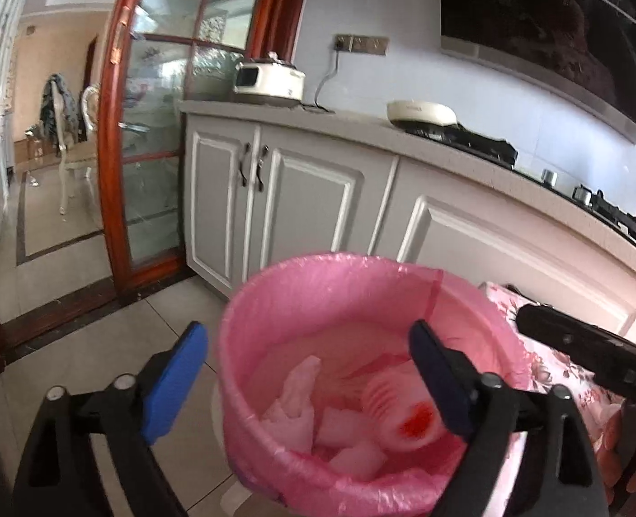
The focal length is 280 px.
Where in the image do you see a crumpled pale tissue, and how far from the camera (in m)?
(296,387), 0.299 m

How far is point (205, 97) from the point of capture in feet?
3.353

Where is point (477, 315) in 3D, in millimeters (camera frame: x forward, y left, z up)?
(228, -150, -54)

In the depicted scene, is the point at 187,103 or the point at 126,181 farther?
the point at 126,181

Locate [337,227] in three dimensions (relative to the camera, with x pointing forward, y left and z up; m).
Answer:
(0.657, -0.046, 0.073)

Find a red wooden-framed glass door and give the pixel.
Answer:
[147,147]

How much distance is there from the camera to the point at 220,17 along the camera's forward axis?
2.723 ft

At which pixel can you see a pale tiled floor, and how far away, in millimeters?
(84, 351), 715 millimeters

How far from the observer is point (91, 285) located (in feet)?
3.291

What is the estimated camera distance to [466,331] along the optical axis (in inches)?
9.29

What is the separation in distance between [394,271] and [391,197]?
1.037 ft

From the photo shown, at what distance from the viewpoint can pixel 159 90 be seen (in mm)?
822

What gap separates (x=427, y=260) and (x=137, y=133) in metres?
1.089

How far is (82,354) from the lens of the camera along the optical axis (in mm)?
701

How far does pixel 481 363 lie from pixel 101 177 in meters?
1.142

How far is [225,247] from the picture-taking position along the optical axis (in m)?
0.937

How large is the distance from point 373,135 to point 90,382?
3.608 ft

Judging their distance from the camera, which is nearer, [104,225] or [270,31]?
[104,225]

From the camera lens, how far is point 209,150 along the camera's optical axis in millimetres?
821

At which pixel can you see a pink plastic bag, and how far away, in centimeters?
(265, 296), 23.8 centimeters
